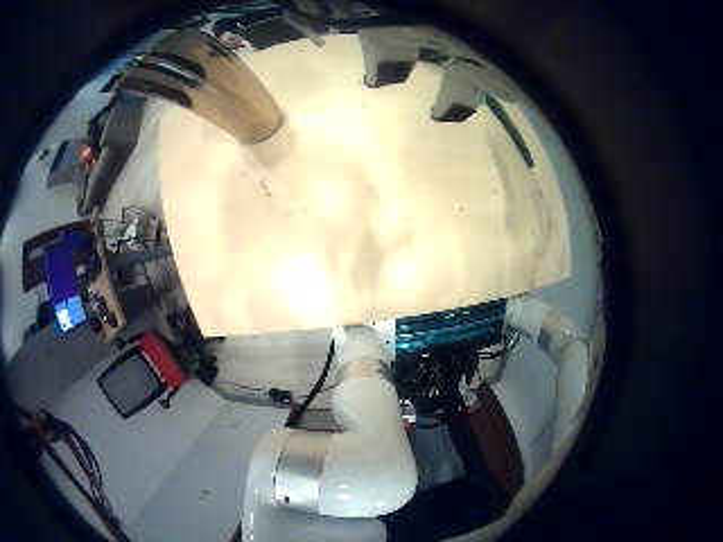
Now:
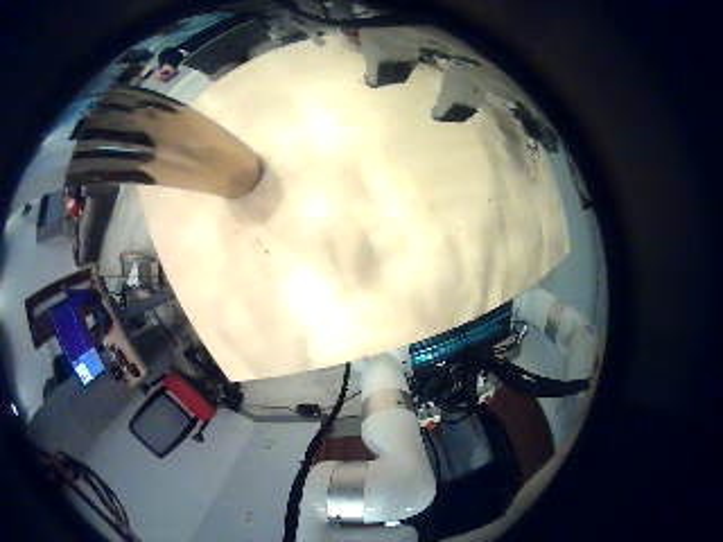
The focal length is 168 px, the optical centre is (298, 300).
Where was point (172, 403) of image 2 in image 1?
[145, 364]
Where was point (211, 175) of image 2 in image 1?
[239, 113]
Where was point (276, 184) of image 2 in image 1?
[294, 140]
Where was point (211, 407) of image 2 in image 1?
[183, 374]
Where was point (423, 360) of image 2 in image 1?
[408, 346]
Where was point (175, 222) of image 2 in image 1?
[189, 164]
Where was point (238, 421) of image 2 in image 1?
[208, 395]
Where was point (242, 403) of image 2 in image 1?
[216, 377]
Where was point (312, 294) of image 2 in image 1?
[307, 246]
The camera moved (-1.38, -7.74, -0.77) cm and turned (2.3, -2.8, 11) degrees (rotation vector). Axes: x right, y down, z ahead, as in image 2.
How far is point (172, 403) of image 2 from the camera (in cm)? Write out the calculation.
In image 1: (145, 364)
Lens distortion: too large to triangulate
Estimated depth ~ 114.5 cm
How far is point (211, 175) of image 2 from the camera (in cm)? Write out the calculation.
In image 1: (239, 113)
Lens distortion: too large to triangulate
Estimated depth ~ 16.7 cm
